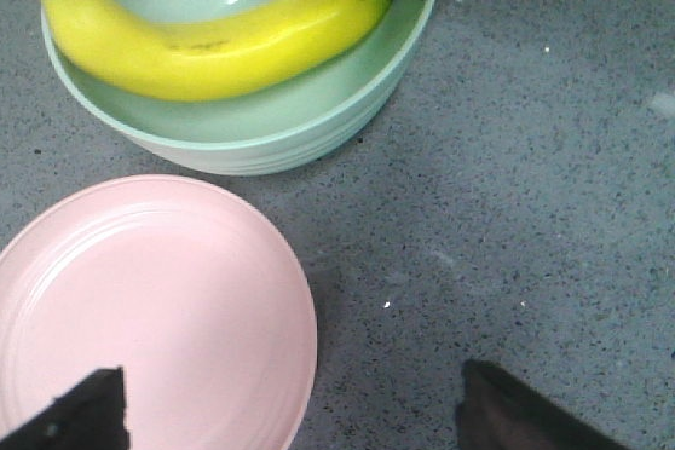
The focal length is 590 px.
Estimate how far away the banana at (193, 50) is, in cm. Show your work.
True span: about 14.6 cm
Endpoints: (61, 50), (342, 50)
Span in pixels = 342 - 61 = 281 px
Depth = focal length * true span / span in pixels = 590 * 14.6 / 281 = 30.7 cm
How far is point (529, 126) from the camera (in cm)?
34.2
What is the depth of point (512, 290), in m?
0.315
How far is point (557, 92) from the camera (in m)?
0.345
